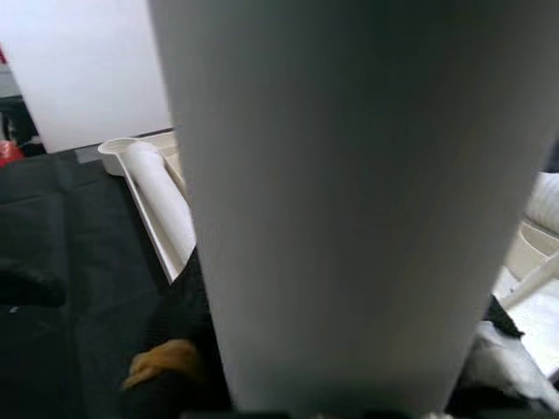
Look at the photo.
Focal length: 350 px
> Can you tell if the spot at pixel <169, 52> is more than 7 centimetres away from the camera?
No.
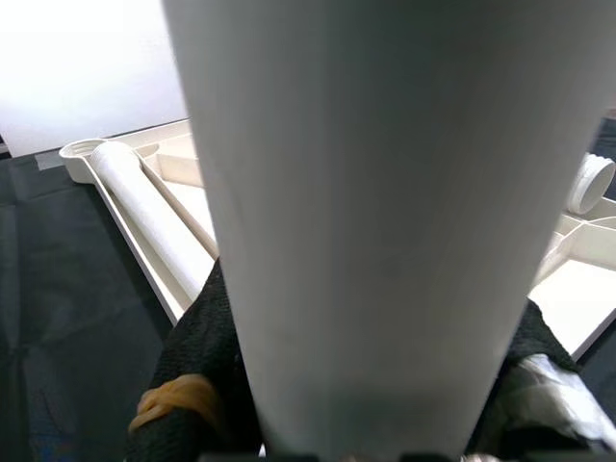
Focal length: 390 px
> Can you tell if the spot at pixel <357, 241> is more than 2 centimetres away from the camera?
Yes.
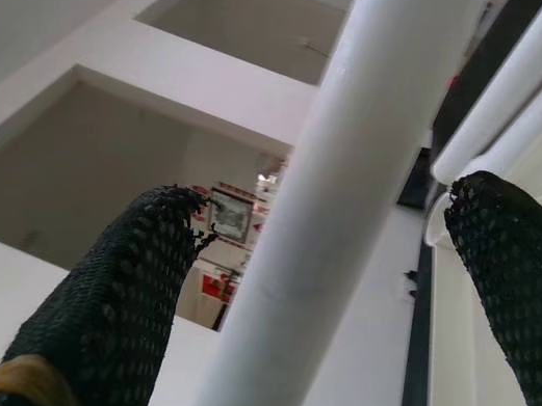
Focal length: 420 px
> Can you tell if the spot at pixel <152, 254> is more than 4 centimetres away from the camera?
Yes.
